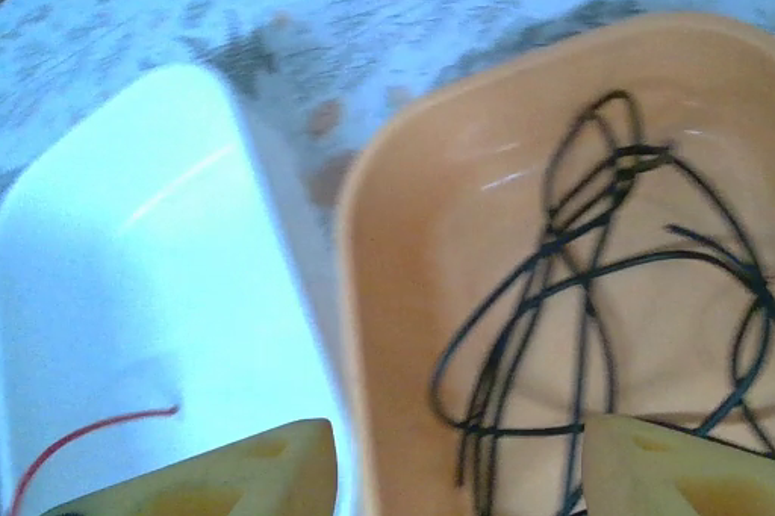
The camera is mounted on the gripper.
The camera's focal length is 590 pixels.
If you stood where the camera is, facing the same way, which way, left or right, would you turn your head to look straight at the white tray at (153,279)?
Left
Once the photo is flipped left to right, which side of the frame holds the white tray at (153,279), left or right?
Right
